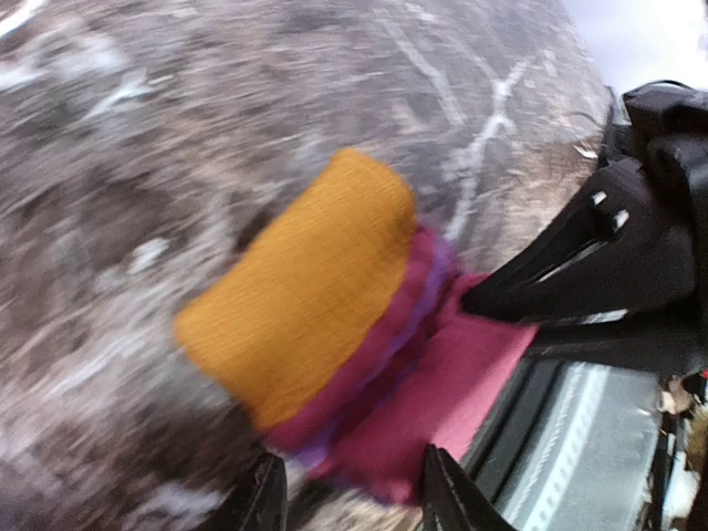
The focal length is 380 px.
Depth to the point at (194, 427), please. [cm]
roughly 8.7 centimetres
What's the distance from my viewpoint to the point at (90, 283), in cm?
roughly 7.7 centimetres
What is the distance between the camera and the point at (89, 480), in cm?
roughly 6.8 centimetres
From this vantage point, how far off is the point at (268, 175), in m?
roughly 0.108 metres
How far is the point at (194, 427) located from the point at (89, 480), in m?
roughly 0.032 metres
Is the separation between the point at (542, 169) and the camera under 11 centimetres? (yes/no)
no
